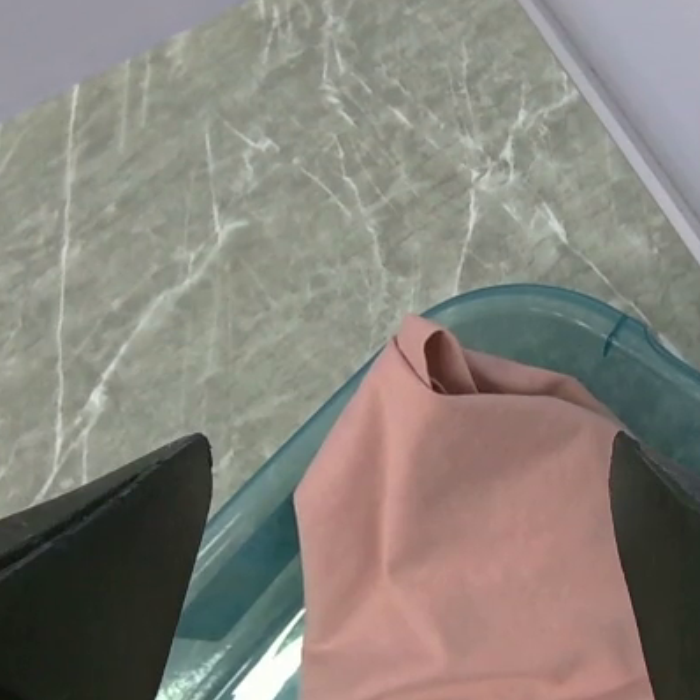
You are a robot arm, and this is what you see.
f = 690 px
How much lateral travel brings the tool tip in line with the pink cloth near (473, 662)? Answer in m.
right by 0.024
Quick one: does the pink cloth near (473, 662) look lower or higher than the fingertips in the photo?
lower
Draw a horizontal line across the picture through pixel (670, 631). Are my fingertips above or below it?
above
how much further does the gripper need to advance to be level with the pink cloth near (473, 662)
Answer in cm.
1.2
